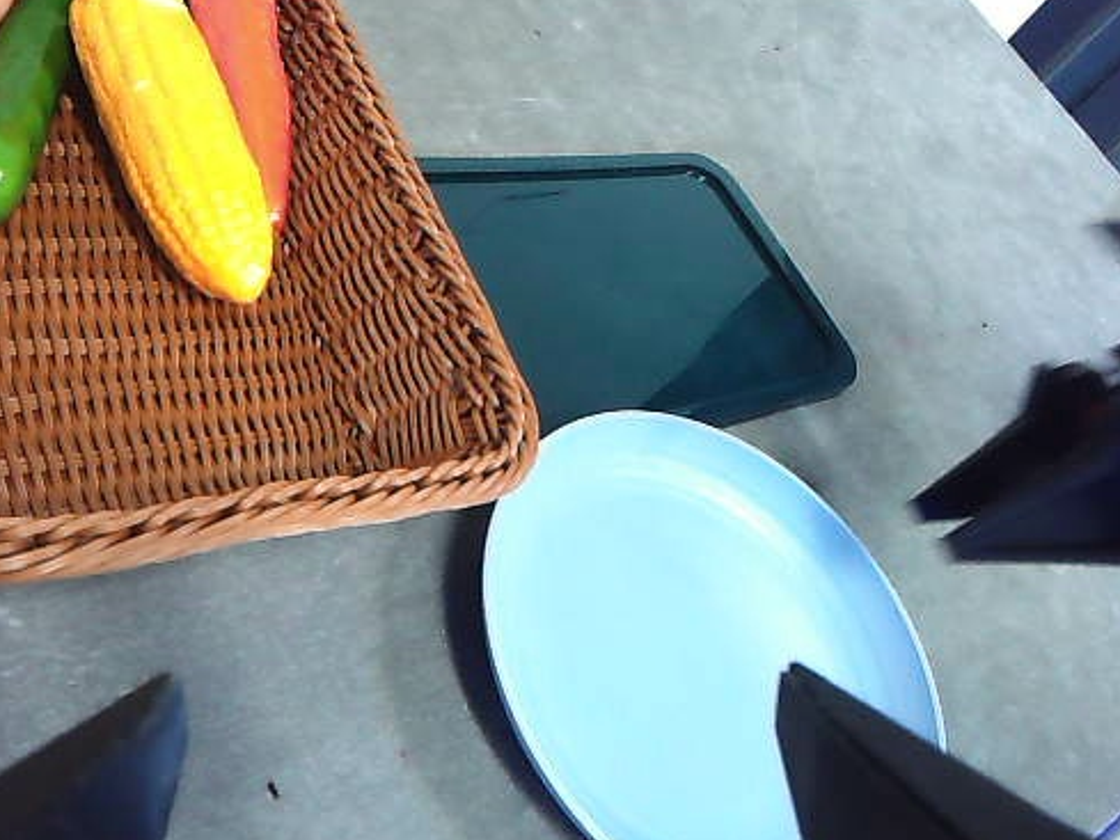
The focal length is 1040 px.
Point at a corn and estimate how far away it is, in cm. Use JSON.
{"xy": [159, 92], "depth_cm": 35.8}
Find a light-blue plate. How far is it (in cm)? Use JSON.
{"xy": [663, 571], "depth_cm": 41.6}
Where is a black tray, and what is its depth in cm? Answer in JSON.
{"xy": [642, 287], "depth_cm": 51.5}
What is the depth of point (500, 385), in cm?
34.6
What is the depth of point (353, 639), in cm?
34.5
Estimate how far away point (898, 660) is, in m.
0.427
